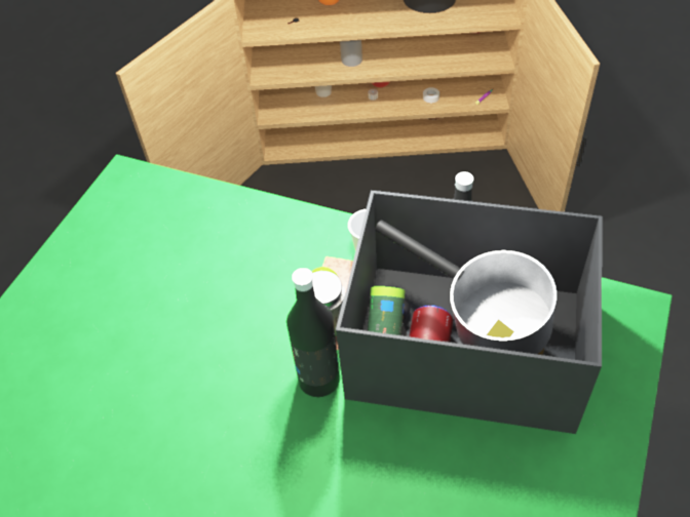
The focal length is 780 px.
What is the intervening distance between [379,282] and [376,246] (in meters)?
0.077

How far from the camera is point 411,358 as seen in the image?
1.222m

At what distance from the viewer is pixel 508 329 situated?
4.224ft

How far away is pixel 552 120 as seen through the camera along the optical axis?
7.324ft

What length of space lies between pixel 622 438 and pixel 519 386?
0.749 ft

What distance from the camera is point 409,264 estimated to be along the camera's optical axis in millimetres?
1516

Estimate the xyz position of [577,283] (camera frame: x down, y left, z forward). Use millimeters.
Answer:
(47, -439, 1458)

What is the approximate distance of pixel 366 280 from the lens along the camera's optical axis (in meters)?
1.422

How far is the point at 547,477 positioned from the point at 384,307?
38.9 cm

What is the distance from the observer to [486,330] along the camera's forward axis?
1.336 m

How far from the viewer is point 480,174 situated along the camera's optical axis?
2.610 m

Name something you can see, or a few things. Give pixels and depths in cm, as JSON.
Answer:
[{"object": "pot", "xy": [493, 295], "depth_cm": 137.1}, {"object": "bottle", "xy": [312, 339], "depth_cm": 123.4}]

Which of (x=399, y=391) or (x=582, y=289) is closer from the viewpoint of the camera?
(x=399, y=391)

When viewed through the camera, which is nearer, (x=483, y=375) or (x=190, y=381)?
(x=483, y=375)

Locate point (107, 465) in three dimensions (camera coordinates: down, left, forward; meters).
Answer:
(0.347, 0.399, 1.323)

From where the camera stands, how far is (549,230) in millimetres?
1361

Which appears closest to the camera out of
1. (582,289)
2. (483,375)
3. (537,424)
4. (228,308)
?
(483,375)

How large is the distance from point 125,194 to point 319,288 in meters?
0.583
